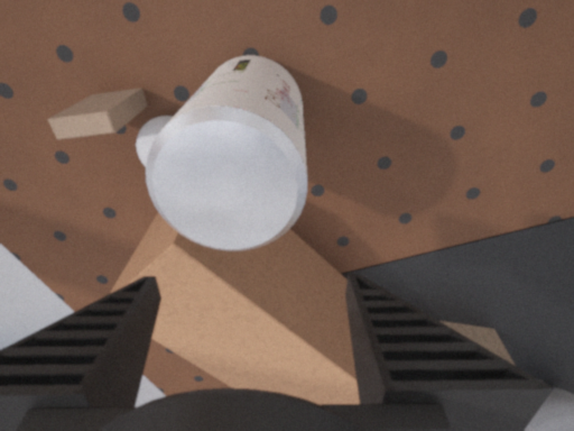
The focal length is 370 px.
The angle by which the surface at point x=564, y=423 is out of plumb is 28°.
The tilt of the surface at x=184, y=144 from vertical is 90°.
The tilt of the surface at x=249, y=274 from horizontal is 90°.
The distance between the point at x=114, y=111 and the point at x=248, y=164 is 0.11 metres.
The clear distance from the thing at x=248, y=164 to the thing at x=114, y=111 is 0.04 metres.
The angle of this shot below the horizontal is 58°.
